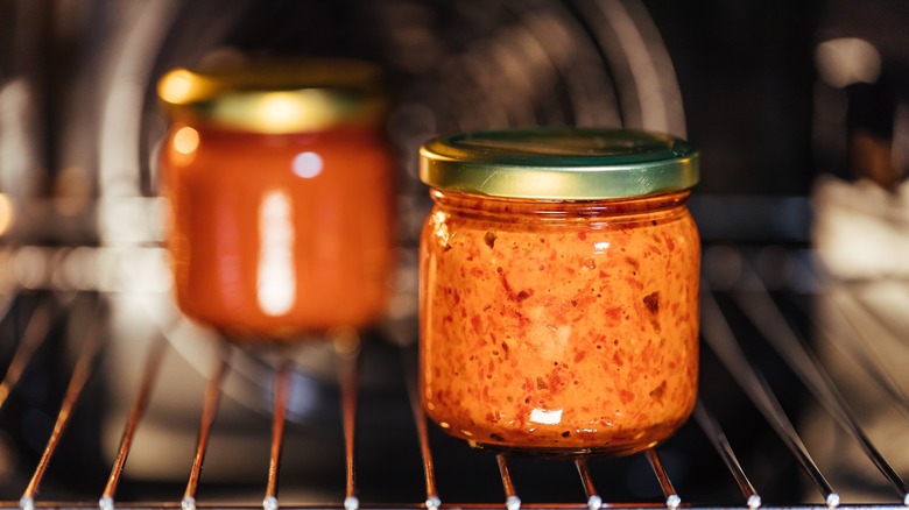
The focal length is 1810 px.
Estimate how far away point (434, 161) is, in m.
0.466
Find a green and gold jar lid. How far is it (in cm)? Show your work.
Position in the image: (559, 164)
Edges: (420, 162), (697, 164)
Span in pixels = √((697 - 420)² + (164 - 162)²) = 277 px
Physical span ≈ 7.0 cm
Depth = focal length · physical span / span in pixels = 1810 · 7.0 / 277 = 45.7 cm
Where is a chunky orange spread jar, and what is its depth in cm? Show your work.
Position in the image: (559, 289)
Edges: (557, 128), (562, 454)
Span in pixels = √((562 - 557)² + (454 - 128)²) = 326 px
Physical span ≈ 8.2 cm
Depth = focal length · physical span / span in pixels = 1810 · 8.2 / 326 = 45.5 cm
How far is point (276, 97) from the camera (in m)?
0.553
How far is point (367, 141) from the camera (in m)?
0.584
